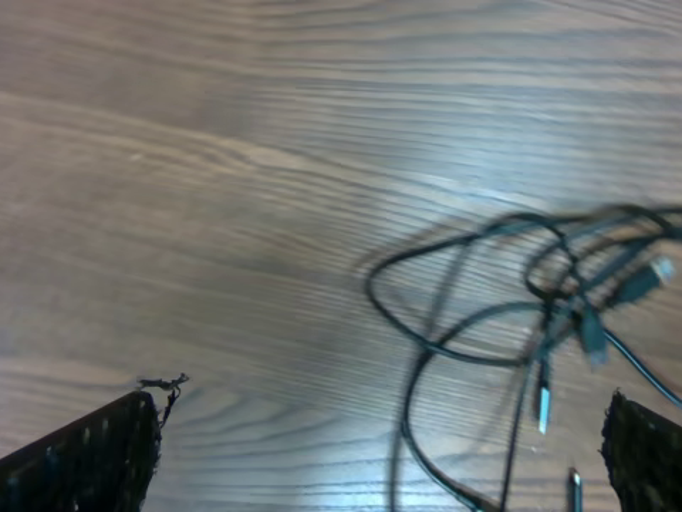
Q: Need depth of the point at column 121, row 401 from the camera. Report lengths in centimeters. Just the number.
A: 8.9
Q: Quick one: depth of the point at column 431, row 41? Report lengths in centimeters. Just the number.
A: 28.5
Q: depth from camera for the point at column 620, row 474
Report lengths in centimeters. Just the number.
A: 8.4
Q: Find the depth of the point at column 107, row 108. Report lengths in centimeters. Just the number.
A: 30.6
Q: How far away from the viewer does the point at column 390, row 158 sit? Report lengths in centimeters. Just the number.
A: 29.2
